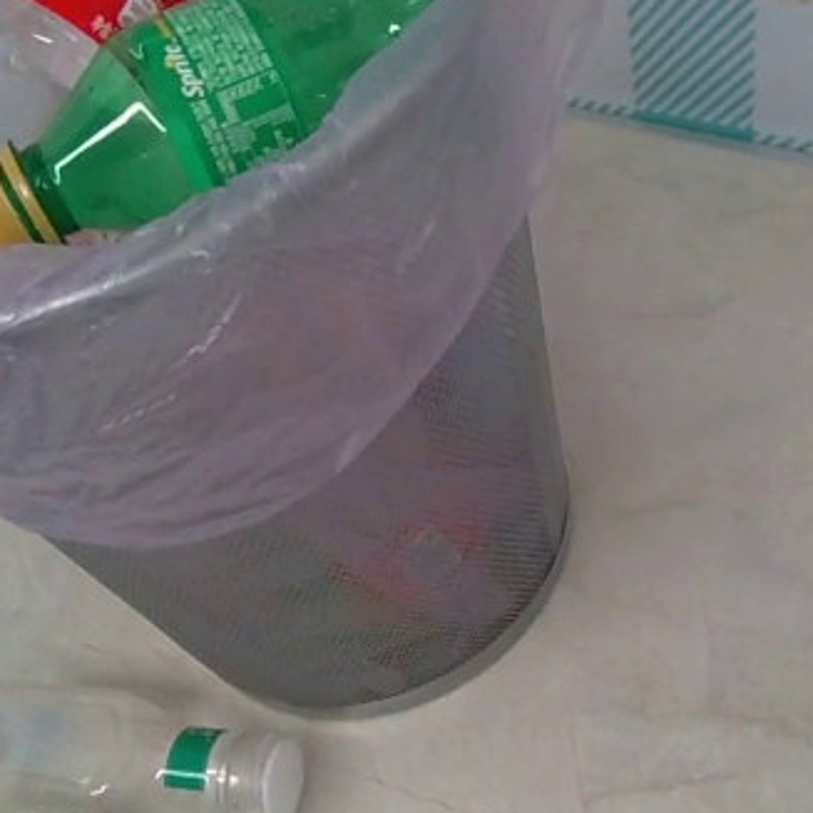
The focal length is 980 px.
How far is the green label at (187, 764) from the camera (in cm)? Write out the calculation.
Real span ≈ 2.6 cm
Edge pixels: (181, 789), (198, 729)
Apparent span = √((198 − 181)² + (789 − 729)²) = 62 px
Distance = focal length × real span / apparent span = 980 × 2.6 / 62 = 41.1 cm
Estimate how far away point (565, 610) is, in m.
0.467
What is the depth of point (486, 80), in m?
0.252
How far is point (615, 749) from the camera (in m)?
0.424
